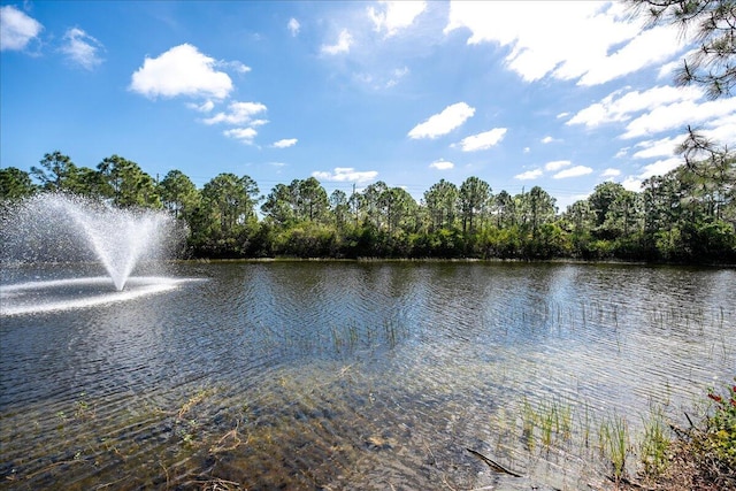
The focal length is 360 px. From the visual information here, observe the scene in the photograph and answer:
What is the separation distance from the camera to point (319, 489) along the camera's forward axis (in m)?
6.39

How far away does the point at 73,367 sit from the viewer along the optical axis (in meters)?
12.4

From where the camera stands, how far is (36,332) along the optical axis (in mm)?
16156

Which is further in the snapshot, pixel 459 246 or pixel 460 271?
pixel 459 246

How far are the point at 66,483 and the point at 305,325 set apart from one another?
12.4 metres

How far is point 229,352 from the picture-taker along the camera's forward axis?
46.8 ft

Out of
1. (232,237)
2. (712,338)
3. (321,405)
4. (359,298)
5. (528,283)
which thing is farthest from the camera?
(232,237)

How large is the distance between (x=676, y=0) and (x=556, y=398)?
9.40 metres

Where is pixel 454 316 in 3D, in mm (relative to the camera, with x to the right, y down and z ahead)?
(5096, 4184, 21172)

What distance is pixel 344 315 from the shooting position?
21234 mm

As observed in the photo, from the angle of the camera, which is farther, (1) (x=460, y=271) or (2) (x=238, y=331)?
(1) (x=460, y=271)

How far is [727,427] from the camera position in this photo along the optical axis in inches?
248

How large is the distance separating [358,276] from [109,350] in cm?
2977

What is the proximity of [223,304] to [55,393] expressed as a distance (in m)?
14.2

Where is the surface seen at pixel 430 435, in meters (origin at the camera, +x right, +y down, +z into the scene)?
(1.43, 4.34, 8.25)

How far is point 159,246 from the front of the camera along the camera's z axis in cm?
7238

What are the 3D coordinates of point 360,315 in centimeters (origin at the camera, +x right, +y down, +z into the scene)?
(-44, 414, 2128)

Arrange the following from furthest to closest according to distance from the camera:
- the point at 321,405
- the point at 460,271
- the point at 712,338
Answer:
the point at 460,271, the point at 712,338, the point at 321,405

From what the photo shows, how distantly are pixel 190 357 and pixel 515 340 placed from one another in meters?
13.7

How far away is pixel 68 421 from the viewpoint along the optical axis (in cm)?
879

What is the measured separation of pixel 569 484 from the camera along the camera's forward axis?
639 cm

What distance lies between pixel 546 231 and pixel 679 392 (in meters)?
74.0

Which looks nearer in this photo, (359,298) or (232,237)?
(359,298)
